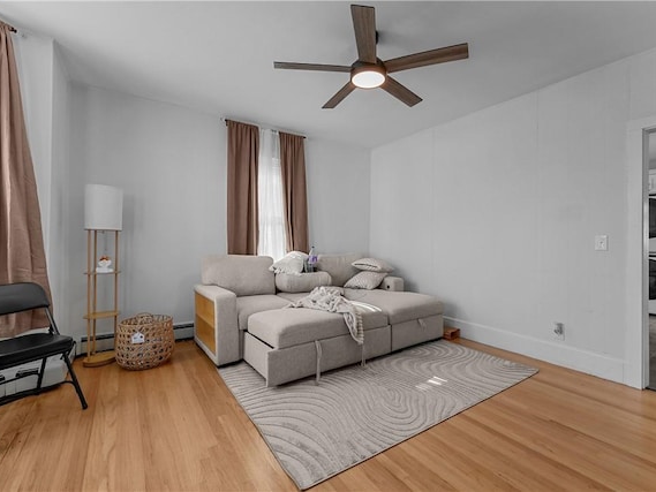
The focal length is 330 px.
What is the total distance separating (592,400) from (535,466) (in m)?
1.05

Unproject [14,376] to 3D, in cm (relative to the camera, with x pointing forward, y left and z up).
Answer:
(225, 211, -88)

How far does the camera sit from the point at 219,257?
136 inches

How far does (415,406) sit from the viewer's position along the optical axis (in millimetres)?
2152

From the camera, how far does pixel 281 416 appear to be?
2032 millimetres

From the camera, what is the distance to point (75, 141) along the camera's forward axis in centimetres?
314

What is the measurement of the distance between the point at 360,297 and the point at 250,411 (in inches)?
71.0

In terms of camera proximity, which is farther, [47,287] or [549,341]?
[549,341]

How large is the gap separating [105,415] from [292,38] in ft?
9.15

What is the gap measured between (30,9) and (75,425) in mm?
2619

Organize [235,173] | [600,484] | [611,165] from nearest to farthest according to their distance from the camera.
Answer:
[600,484], [611,165], [235,173]

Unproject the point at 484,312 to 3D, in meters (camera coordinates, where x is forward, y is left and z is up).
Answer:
(3.50, -1.72, -0.73)

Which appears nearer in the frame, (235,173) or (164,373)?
(164,373)

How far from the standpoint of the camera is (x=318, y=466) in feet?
5.22

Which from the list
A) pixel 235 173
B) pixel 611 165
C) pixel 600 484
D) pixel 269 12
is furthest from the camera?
pixel 235 173

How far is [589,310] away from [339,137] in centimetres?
346

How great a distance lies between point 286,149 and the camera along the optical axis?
14.0 ft

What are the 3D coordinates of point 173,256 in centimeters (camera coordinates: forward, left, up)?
(359, 168, -11)

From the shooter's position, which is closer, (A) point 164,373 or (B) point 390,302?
(A) point 164,373

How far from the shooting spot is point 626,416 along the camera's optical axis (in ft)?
6.62

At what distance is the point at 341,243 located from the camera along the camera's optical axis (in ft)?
15.9

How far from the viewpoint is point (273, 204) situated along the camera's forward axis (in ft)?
13.8

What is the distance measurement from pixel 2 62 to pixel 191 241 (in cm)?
198
